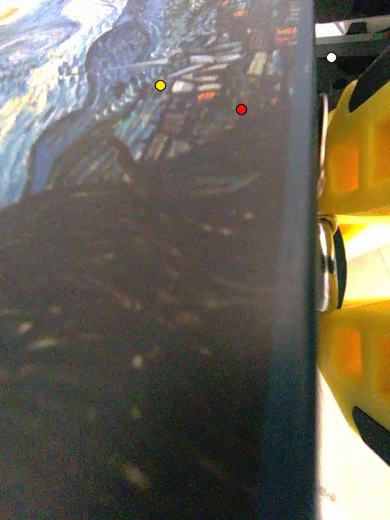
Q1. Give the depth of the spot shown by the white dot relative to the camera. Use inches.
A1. 5.6

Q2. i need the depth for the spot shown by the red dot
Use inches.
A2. 2.8

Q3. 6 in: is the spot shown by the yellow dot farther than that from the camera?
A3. no

